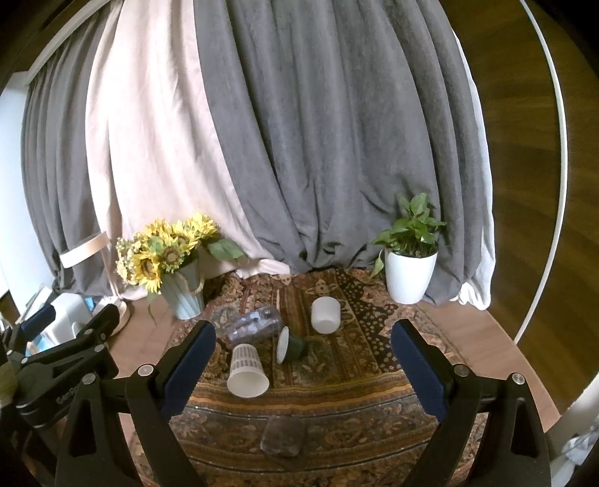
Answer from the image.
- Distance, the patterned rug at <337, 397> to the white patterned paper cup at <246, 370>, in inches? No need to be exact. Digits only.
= 7
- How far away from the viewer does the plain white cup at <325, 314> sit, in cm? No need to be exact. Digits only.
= 50
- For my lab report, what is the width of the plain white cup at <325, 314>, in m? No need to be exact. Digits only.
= 0.07
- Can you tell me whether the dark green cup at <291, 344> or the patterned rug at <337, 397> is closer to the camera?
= patterned rug
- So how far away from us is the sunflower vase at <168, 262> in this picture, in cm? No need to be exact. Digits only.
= 44
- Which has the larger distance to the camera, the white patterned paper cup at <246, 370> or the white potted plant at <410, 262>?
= white potted plant
